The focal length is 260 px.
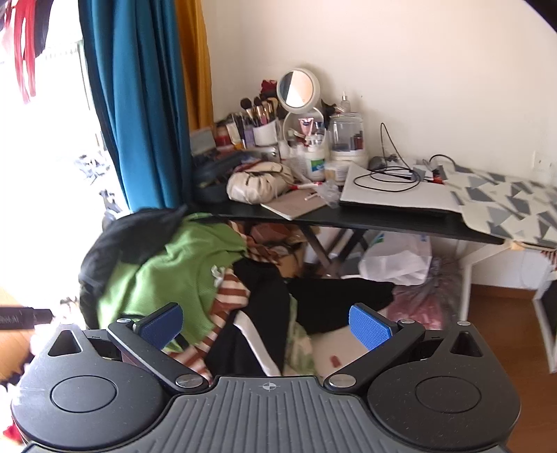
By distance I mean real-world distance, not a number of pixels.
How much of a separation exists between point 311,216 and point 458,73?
3.114 ft

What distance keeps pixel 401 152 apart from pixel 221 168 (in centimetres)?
80.4

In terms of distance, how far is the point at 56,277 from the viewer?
1.699 m

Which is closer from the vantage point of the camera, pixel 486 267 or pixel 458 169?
pixel 458 169

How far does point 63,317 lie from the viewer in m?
1.531

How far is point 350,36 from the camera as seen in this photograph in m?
0.830

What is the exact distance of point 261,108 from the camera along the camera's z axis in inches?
39.49

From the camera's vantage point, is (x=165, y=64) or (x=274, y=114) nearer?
(x=165, y=64)

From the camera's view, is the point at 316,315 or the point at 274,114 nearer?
the point at 316,315

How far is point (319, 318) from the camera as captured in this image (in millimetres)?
686

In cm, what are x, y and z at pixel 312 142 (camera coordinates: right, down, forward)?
(19.7, -41.4, 101.3)

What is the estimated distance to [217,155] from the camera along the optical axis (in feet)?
3.563

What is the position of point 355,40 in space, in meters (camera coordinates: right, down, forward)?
(0.393, -0.883, 0.834)

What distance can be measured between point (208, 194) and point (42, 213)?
1.689 metres

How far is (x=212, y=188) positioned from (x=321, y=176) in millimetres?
432

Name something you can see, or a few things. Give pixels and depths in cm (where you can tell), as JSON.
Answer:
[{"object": "round mirror", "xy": [297, 88]}, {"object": "brown-and-white striped shirt", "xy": [226, 296], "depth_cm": 55.1}, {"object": "black desk", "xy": [383, 219], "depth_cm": 70.1}]

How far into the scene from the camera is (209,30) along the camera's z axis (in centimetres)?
103.1

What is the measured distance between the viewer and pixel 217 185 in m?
1.011
